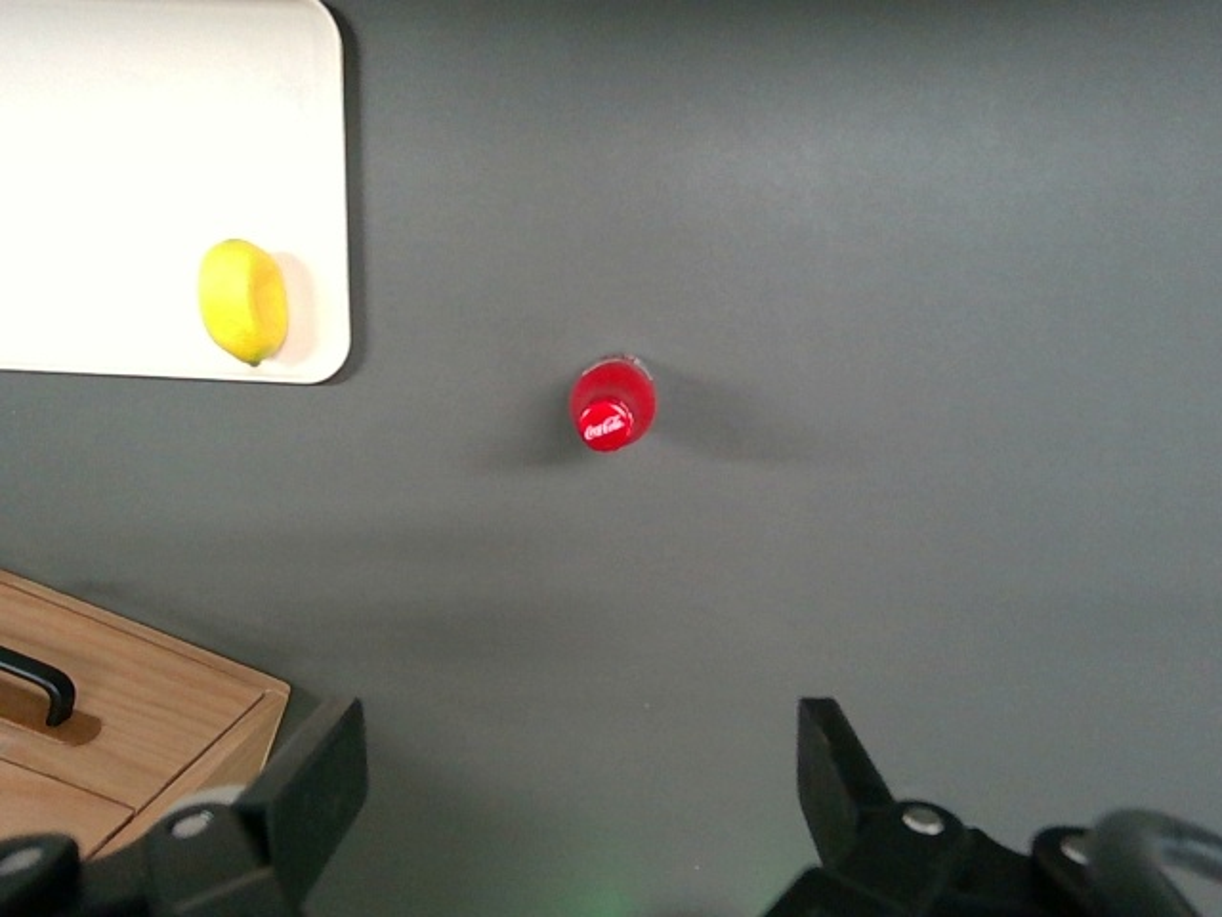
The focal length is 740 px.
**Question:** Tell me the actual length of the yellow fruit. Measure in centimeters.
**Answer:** 8.1

